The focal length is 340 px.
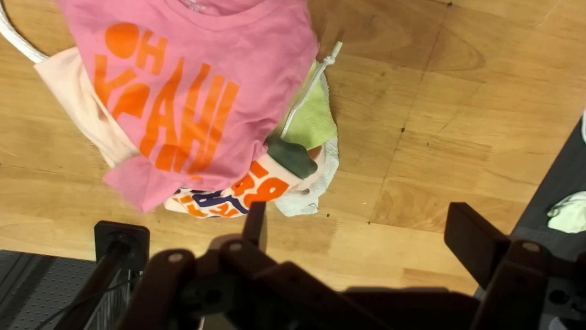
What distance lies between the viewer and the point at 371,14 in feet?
1.257

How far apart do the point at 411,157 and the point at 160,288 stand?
0.427 m

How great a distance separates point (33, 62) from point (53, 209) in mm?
211

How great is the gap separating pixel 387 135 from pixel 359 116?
0.160ft

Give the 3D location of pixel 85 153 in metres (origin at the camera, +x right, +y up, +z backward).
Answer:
(-0.279, 0.017, -0.450)

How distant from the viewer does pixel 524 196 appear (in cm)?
50.3

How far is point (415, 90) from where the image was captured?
0.424 metres

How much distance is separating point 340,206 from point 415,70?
21.2 centimetres

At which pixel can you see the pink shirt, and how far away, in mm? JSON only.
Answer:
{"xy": [265, 68], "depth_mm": 323}

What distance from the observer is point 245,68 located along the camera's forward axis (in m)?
0.326

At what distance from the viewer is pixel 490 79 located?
42.1 cm

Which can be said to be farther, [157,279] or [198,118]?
[198,118]

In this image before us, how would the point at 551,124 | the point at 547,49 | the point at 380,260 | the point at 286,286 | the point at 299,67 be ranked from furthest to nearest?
1. the point at 380,260
2. the point at 551,124
3. the point at 547,49
4. the point at 299,67
5. the point at 286,286

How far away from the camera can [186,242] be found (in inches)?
20.53

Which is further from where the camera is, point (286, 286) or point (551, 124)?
point (551, 124)

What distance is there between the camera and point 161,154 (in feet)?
1.160

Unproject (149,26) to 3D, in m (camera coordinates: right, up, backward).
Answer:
(-0.143, 0.139, -0.333)

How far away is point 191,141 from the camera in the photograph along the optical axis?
34.6cm

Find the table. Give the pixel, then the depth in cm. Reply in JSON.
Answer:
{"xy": [435, 151], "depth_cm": 46.4}

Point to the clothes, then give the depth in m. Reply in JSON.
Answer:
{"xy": [197, 105], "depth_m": 0.339}
